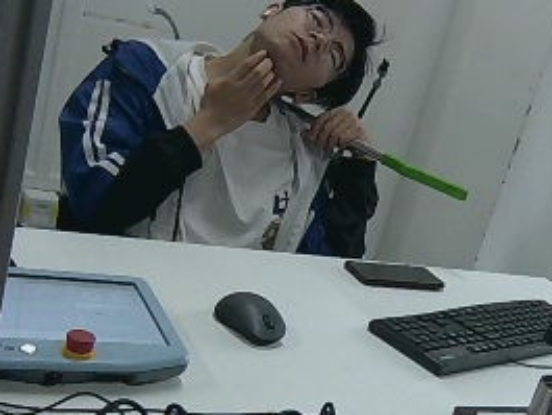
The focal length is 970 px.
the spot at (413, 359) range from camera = 128 cm
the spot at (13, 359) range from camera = 96 cm
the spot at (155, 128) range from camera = 167 cm
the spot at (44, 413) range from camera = 92 cm
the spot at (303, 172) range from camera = 181 cm
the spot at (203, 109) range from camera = 165 cm
